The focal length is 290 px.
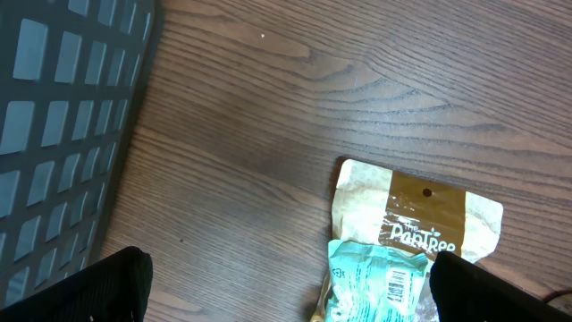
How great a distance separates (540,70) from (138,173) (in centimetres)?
37.9

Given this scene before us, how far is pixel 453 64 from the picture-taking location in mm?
252

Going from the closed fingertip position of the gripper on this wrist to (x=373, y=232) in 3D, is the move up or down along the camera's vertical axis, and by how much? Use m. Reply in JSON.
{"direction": "down", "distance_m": 0.026}

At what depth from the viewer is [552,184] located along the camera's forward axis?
0.263 metres

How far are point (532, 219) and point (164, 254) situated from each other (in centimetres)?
36.3

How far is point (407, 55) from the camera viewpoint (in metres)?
0.253

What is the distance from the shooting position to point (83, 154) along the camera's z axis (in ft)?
0.641

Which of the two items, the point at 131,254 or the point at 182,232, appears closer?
the point at 131,254

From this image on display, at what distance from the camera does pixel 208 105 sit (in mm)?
272

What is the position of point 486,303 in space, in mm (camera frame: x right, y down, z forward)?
(49, 35, 70)

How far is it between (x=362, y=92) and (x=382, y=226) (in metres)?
0.119

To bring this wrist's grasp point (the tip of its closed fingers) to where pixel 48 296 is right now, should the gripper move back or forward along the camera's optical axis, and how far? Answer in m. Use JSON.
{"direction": "back", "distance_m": 0.033}

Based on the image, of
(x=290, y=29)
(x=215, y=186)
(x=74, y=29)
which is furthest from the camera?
(x=215, y=186)

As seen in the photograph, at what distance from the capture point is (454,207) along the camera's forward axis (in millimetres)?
248

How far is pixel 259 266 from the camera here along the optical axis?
0.297 m

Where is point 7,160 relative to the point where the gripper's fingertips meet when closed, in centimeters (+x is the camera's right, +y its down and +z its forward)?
(-13.0, -3.4, 4.0)

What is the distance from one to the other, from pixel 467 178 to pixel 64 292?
0.298 meters

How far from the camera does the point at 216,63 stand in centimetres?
26.5

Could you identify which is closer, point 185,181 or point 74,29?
point 74,29

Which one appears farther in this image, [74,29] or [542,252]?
[542,252]

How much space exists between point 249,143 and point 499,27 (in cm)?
23.8

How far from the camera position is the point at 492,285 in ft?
0.228

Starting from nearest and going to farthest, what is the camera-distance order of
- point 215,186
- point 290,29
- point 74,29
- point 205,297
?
1. point 74,29
2. point 290,29
3. point 215,186
4. point 205,297

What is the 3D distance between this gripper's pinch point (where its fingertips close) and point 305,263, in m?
0.210

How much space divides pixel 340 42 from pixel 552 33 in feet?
0.581

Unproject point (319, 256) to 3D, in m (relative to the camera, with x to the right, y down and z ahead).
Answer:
(0.032, 0.094, 0.291)

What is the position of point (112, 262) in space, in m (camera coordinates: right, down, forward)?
(-0.049, 0.028, 0.080)
